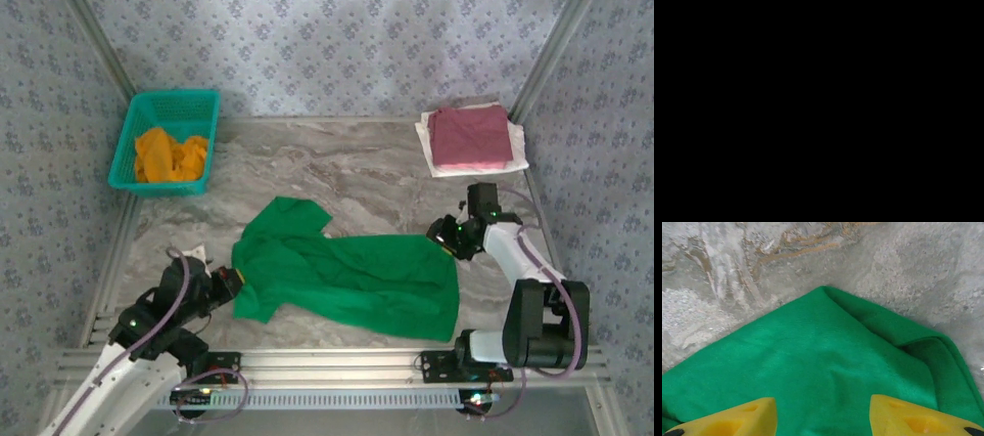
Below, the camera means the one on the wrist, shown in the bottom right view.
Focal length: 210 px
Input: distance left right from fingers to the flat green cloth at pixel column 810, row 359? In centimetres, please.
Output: 0.8cm left
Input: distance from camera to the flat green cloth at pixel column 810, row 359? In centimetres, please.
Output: Around 13.9cm
